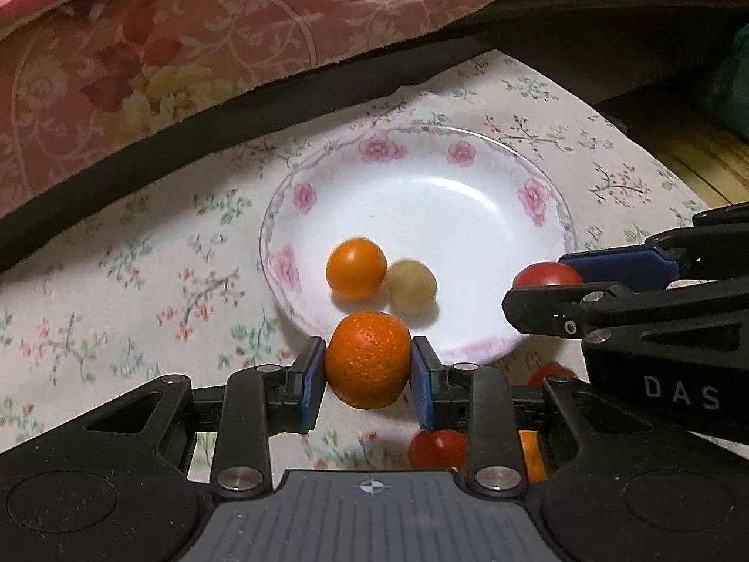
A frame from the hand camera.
The physical width of the small orange fruit located at <357, 268> comes out to 3.4 cm.
For the tan round fruit located at <411, 286>, the width is 2.5 cm.
Between the pink quilt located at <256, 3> and the small orange fruit located at <357, 268>, the one that comes first in depth is the small orange fruit.
The tan round fruit located at <411, 286> has a depth from the camera of 22.4 cm.
By my estimate, the orange mandarin is 13.8 cm from the camera.
